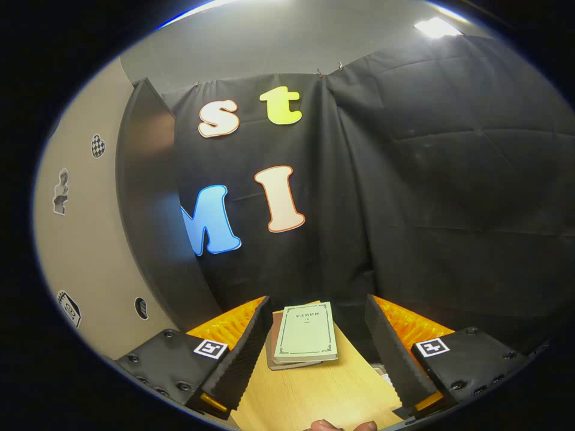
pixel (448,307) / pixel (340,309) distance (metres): 0.551
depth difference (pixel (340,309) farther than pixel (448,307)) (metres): 0.393
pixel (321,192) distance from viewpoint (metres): 0.846
